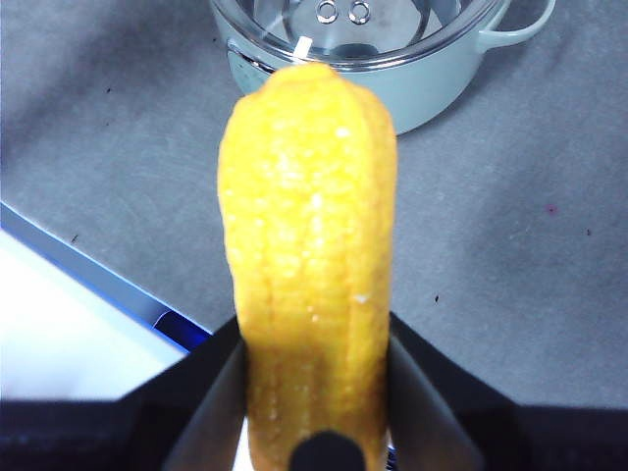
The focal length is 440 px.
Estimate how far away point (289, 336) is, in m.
0.098
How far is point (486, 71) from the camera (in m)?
0.438
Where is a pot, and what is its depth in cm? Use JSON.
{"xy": [415, 51], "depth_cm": 30.1}
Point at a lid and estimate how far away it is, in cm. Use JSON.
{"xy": [343, 33], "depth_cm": 42.6}
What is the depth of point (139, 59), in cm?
47.2
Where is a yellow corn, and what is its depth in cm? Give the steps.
Location: (308, 166)
Opposite edges: (230, 267), (389, 267)
Apparent size = 389 - 230 = 159 px
Physical size ≈ 3.6 cm
Depth = focal length * physical size / apparent size = 440 * 3.6 / 159 = 10.0 cm
